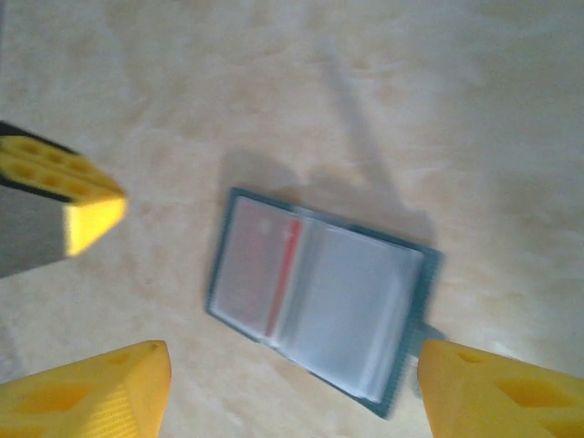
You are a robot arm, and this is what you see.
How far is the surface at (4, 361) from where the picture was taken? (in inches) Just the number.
18.7

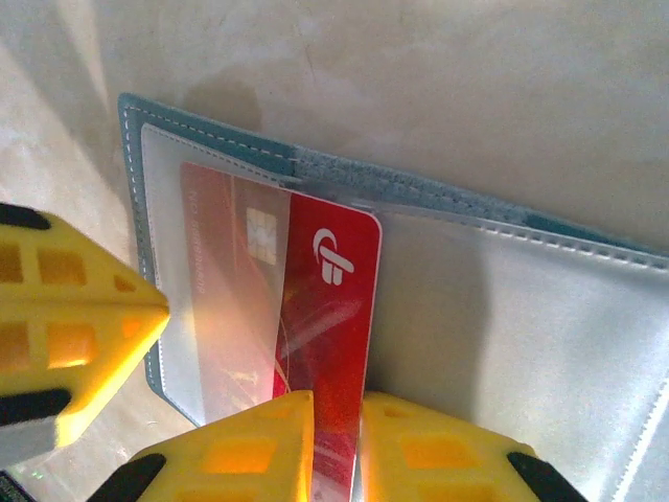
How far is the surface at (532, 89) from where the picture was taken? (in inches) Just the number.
2.4

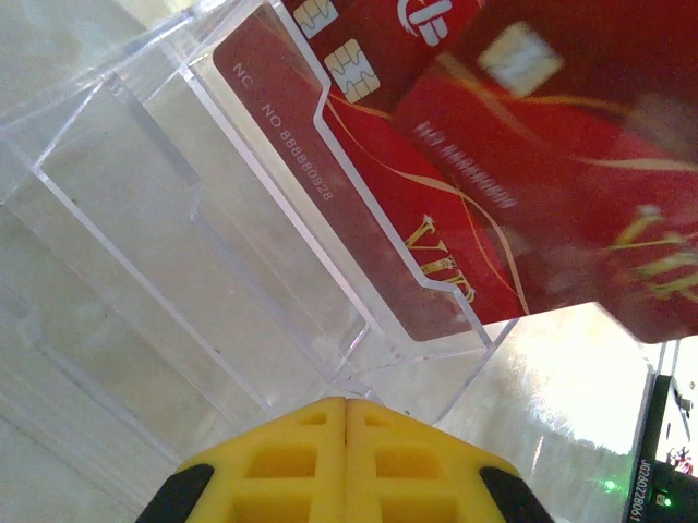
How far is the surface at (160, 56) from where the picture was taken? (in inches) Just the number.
4.8

